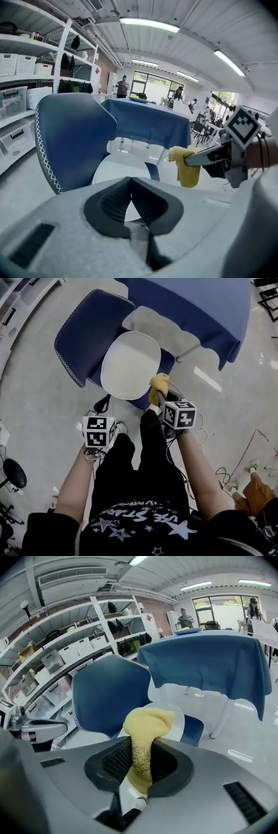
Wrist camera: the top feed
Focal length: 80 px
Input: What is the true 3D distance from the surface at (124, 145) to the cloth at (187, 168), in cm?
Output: 127.8 centimeters
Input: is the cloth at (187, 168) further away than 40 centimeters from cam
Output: no
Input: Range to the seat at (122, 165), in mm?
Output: 465 millimeters
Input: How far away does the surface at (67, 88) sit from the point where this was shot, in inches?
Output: 36.0 inches
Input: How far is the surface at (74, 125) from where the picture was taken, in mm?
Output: 215 millimeters
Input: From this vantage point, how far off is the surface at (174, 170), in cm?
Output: 119.6 centimeters
